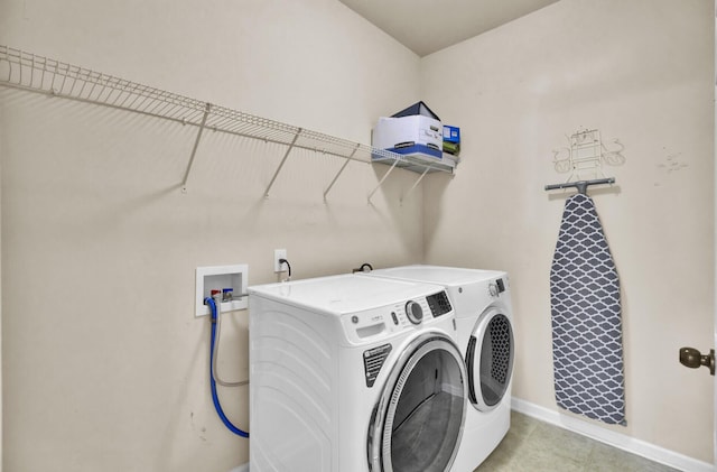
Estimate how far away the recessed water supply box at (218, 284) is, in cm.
157.7
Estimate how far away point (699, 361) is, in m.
0.90
